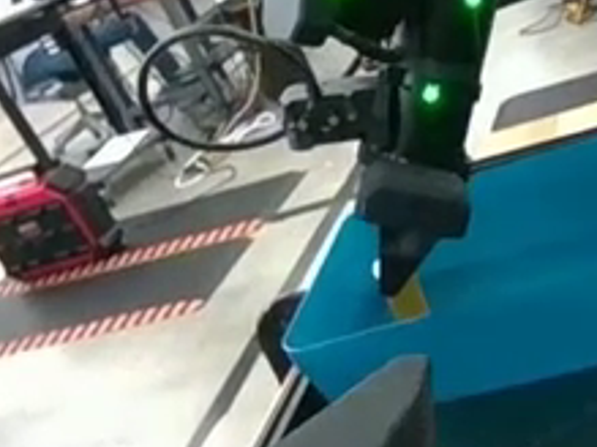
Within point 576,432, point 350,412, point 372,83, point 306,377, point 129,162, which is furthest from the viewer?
point 129,162

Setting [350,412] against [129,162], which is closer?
[350,412]

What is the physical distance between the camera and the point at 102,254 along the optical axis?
3.702 meters

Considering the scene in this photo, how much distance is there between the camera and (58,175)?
11.938 feet

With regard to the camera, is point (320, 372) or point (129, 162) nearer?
point (320, 372)

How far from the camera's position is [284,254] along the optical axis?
2941 mm

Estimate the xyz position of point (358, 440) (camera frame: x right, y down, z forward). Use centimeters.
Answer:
(0.6, 2.0, 8.0)

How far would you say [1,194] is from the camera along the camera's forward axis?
368.9 centimetres

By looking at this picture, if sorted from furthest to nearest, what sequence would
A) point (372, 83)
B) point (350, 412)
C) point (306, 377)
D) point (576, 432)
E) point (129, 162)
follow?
point (129, 162)
point (306, 377)
point (372, 83)
point (576, 432)
point (350, 412)

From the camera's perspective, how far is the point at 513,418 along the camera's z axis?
489mm

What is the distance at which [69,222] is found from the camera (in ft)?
11.851

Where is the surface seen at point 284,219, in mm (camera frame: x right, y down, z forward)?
(-34, -13, 3209)

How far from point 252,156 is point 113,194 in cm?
75.8

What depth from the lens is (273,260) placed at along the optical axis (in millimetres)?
2933

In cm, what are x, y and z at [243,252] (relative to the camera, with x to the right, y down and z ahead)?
(-16.9, 9.8, 312.2)

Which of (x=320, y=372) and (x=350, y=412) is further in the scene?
(x=320, y=372)

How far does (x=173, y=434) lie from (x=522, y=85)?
175.0cm

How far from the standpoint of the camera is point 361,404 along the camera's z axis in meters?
0.090

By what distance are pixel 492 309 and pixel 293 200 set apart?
9.360 feet

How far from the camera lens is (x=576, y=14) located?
3586mm

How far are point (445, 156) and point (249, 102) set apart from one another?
3490mm

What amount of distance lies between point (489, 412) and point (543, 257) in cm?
16.8

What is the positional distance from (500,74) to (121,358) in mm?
1730
